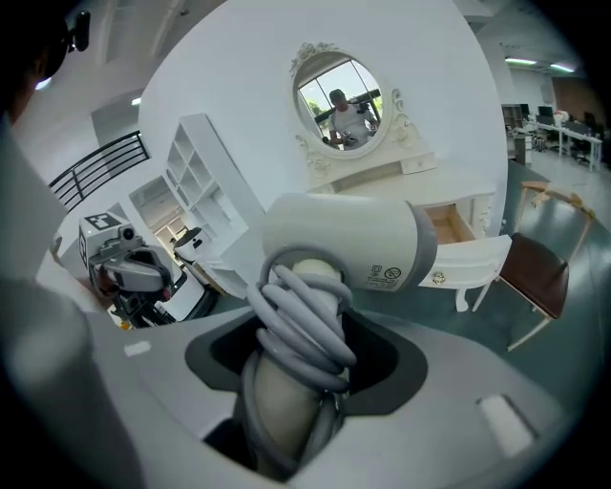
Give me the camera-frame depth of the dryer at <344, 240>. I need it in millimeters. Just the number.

99

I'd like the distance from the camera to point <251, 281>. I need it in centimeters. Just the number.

124.0

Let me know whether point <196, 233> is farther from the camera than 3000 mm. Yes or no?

No.

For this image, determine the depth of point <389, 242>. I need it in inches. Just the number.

3.9

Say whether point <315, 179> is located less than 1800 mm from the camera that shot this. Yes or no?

Yes.

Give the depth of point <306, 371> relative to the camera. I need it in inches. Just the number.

2.7

